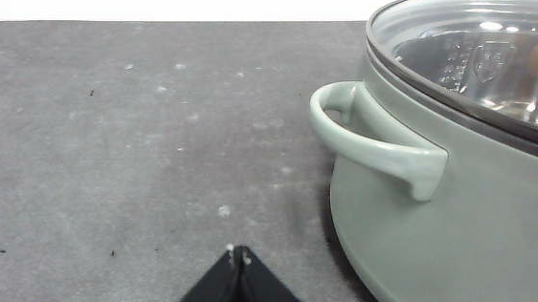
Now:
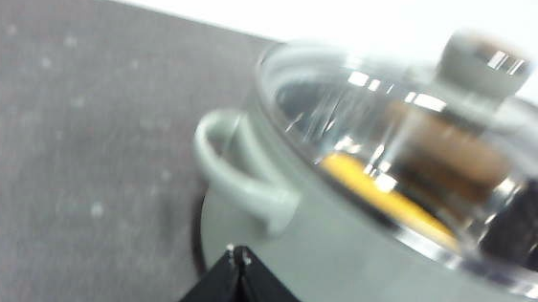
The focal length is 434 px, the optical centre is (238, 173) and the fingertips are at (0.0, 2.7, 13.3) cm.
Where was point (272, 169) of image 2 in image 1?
[406, 128]
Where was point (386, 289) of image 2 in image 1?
out of view
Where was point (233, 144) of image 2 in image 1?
[353, 114]
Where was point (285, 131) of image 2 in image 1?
[417, 78]
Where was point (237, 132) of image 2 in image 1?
[356, 99]
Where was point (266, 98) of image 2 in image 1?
[384, 55]
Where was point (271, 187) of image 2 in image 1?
[409, 147]
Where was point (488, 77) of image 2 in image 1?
out of view
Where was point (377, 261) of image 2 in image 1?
out of view
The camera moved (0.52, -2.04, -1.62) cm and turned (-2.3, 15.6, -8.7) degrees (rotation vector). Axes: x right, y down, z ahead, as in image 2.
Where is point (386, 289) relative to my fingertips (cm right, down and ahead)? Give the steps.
In image 1: out of view, so can't triangulate
Depth: about 18.7 cm
Right of the camera = (x - centre x) * depth / focal length = (386 - 238) * 18.7 / 434 = 6.4 cm
Down from the camera = (y - centre y) * depth / focal length = (289 - 173) * 18.7 / 434 = 5.0 cm
Offset = (right, down, depth) - fingertips = (6.4, 5.0, 18.7) - (0.0, 2.7, 13.3) = (6.4, 2.3, 5.4) cm
Between the fingers? no
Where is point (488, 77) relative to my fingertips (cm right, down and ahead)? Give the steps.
In image 1: out of view, so can't triangulate
Depth: about 22.8 cm
Right of the camera = (x - centre x) * depth / focal length = (488 - 238) * 22.8 / 434 = 13.1 cm
Down from the camera = (y - centre y) * depth / focal length = (77 - 173) * 22.8 / 434 = -5.0 cm
Offset = (right, down, depth) - fingertips = (13.1, -5.0, 22.8) - (0.0, 2.7, 13.3) = (13.1, -7.7, 9.5) cm
Between the fingers? no
